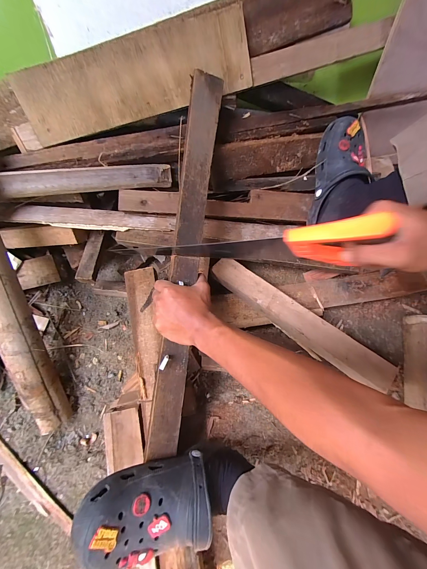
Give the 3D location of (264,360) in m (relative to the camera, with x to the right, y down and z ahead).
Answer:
(0.055, 0.082, 0.259)

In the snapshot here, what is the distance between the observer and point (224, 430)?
0.490 m

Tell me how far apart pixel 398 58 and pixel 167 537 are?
933 millimetres

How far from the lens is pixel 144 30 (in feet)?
1.401

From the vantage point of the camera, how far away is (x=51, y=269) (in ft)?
1.773

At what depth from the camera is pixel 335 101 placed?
0.595 metres

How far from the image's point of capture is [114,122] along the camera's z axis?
47.0 centimetres

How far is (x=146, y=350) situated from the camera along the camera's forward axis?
0.456 m

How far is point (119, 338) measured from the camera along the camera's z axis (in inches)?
21.72

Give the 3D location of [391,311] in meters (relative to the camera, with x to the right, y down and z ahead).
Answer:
(0.425, 0.064, 0.572)

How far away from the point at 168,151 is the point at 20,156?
11.28 inches

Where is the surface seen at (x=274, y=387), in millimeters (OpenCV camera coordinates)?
(59, 100, 234)

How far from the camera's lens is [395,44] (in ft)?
1.581

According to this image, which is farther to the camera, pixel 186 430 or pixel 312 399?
pixel 186 430

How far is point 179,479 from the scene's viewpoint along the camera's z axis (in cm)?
32.8

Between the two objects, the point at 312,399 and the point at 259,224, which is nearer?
the point at 312,399

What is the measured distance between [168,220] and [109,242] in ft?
0.482

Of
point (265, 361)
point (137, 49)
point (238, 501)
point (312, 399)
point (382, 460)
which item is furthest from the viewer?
point (137, 49)

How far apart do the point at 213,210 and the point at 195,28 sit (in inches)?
12.11

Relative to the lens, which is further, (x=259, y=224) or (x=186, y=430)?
(x=259, y=224)

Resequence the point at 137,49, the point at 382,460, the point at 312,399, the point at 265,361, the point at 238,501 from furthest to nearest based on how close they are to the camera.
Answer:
the point at 137,49 → the point at 238,501 → the point at 265,361 → the point at 312,399 → the point at 382,460

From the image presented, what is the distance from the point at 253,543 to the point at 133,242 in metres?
0.481

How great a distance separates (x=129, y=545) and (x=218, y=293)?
1.324ft
